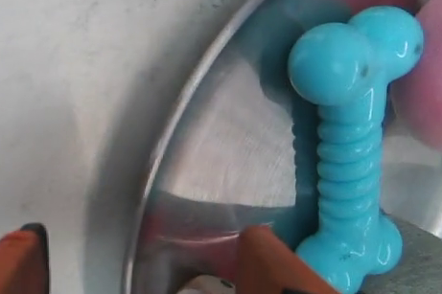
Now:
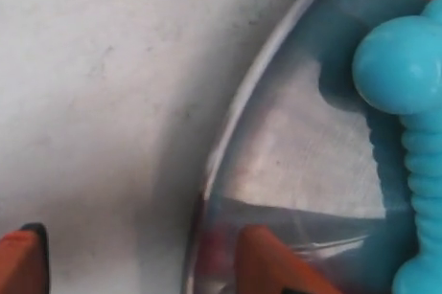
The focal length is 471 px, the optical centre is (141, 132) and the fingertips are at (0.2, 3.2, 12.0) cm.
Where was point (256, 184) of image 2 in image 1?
[192, 173]
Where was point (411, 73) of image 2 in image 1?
[336, 70]
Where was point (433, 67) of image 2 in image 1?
[353, 67]
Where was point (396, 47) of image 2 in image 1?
[326, 46]
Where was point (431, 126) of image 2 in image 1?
[344, 119]
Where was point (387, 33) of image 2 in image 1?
[319, 34]
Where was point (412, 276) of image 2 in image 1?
[312, 248]
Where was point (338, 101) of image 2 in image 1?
[271, 92]
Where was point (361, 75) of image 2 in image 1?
[296, 68]
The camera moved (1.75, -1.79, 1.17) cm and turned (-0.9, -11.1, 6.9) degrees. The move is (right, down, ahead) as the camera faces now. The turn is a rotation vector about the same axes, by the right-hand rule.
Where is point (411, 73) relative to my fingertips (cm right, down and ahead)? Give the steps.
In image 1: (336, 70)
Lens distortion: small
With the camera's turn undone = (336, 70) rotated by (0.9, 11.1, -6.9) degrees = (443, 24)
Parallax in y = 24 - 73 = -49 px
Pixels from centre = 24 - 132 = -108 px
Depth = (focal length * move down - pixels from centre * move ahead) / parallax = (471 * (-1.79) - (-108) * 1.17) / (-49) = (-843.09 - (-126.36)) / (-49) = -716.73 / (-49) = 14.6 cm
Right of the camera = (x - centre x) * depth / focal length = (411 - 141) * 14.6 / 471 = 8.4 cm
Down from the camera = (y - centre y) * depth / focal length = (73 - 132) * 14.6 / 471 = -1.8 cm
Offset = (right, down, depth) - fingertips = (8.4, -1.8, 14.6) - (0.2, 3.2, 12.0) = (8.2, -5.0, 2.6) cm
Between the fingers? no
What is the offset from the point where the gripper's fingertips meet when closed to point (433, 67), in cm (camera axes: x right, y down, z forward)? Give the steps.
In image 1: (353, 67)
Lens distortion: small
With the camera's turn undone = (353, 67) rotated by (0.9, 11.1, -6.9) degrees = (464, 18)
Parallax in y = 18 - 67 = -49 px
Pixels from centre = 18 - 132 = -114 px
Depth = (focal length * move down - pixels from centre * move ahead) / parallax = (471 * (-1.79) - (-114) * 1.17) / (-49) = (-843.09 - (-133.38)) / (-49) = -709.71 / (-49) = 14.5 cm
Right of the camera = (x - centre x) * depth / focal length = (433 - 141) * 14.5 / 471 = 9.0 cm
Down from the camera = (y - centre y) * depth / focal length = (67 - 132) * 14.5 / 471 = -2.0 cm
Offset = (right, down, depth) - fingertips = (9.0, -2.0, 14.5) - (0.2, 3.2, 12.0) = (8.8, -5.2, 2.5) cm
Between the fingers? no
